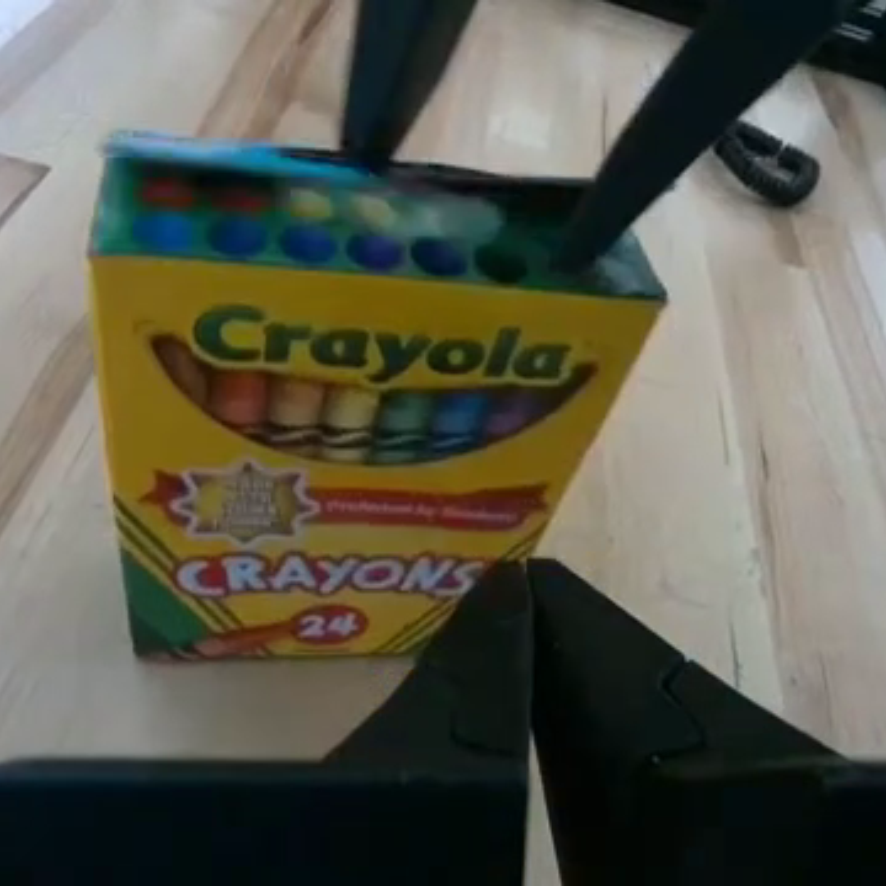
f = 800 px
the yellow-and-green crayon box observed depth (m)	0.103
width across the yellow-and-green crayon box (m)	0.068
